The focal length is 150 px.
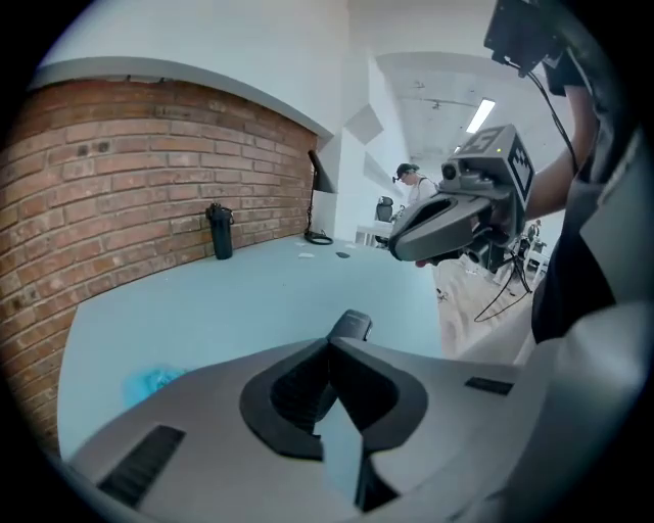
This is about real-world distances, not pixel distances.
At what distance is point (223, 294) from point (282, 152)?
73.8 centimetres

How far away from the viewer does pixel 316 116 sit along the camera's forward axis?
0.62m

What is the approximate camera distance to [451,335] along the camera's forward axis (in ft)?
3.99

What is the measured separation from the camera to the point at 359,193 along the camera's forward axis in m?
1.15

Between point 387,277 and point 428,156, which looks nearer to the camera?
point 387,277

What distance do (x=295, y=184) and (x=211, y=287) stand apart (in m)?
0.72

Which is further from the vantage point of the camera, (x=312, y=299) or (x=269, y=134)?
(x=269, y=134)

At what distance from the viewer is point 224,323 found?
0.27m

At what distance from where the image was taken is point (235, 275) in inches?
17.27

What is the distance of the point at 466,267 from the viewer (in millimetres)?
2901

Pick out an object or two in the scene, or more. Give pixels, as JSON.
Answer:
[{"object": "handset", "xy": [351, 325]}]

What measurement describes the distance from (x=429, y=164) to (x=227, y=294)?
5.61m

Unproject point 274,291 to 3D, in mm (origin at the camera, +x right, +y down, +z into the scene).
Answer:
(-134, 83, 389)

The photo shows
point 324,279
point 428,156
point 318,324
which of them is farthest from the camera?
point 428,156

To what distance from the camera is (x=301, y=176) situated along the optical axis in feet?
2.85

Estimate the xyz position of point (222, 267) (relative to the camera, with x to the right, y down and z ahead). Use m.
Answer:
(-0.357, 0.024, 0.478)

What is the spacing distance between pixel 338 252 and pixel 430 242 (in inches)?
23.36

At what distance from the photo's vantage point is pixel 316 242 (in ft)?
2.61
